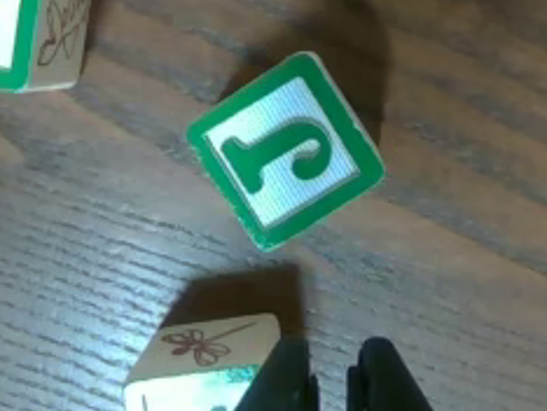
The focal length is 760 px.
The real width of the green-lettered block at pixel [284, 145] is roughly 30 mm.
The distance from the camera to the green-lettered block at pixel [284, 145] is 150 mm.
